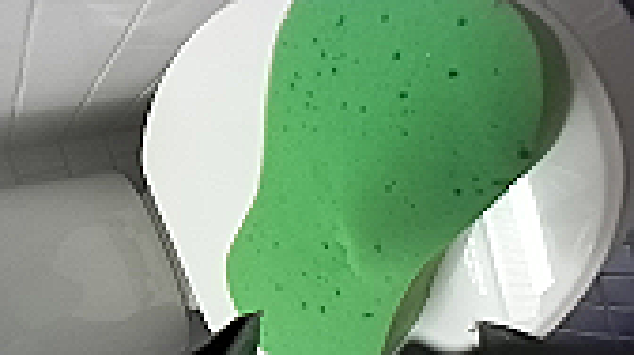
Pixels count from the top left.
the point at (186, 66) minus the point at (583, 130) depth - 20.5 centimeters
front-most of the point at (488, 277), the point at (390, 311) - the point at (390, 311)
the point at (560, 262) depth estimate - 15.0 centimeters
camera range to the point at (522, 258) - 16.0 centimeters
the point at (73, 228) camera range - 49.4 centimeters
